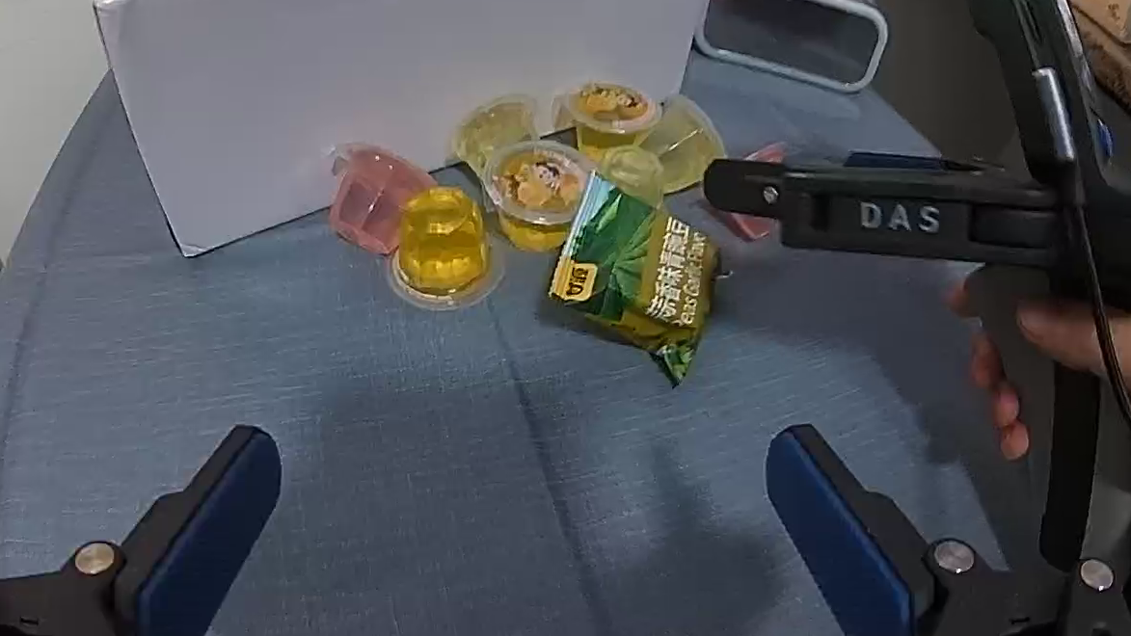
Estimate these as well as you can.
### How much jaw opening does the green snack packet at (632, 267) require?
Approximately 5.6cm.

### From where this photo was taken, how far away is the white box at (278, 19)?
18.4cm.

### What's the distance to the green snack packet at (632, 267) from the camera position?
About 20.3cm.

